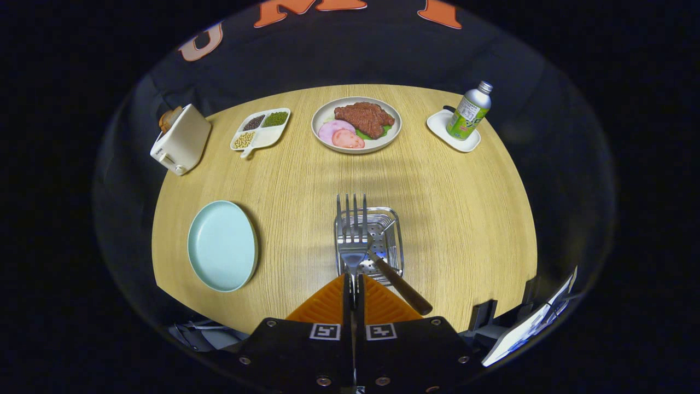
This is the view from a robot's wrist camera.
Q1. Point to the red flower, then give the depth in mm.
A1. Not in the image

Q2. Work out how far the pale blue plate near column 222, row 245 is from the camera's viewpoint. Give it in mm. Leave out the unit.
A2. 285

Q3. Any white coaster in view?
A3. Yep

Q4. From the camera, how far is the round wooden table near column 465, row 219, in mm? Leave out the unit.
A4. 289

